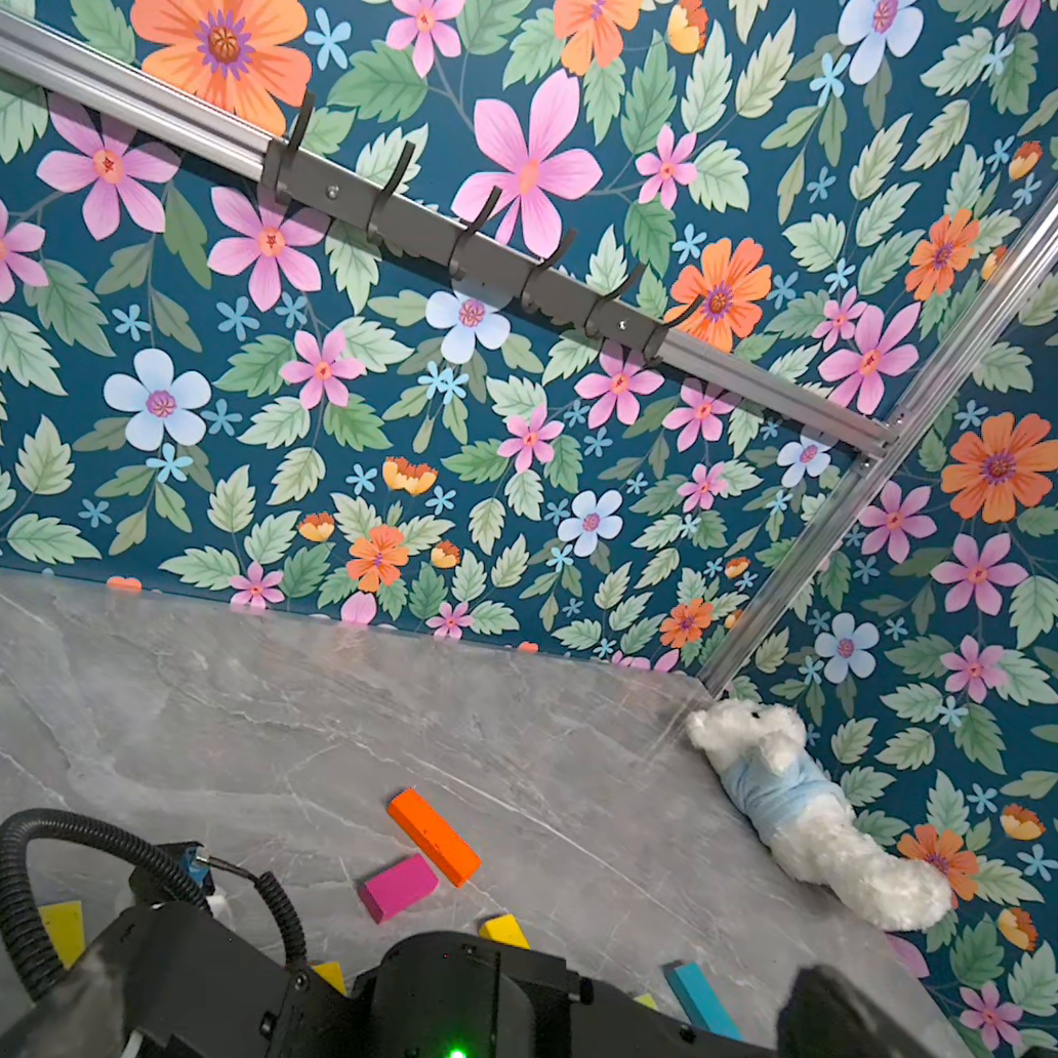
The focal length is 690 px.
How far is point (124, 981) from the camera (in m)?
0.201
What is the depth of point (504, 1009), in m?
0.218
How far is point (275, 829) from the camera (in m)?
0.548
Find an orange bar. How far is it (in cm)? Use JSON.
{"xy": [421, 822], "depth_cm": 60.0}
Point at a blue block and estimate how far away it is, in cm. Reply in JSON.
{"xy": [695, 993], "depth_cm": 58.3}
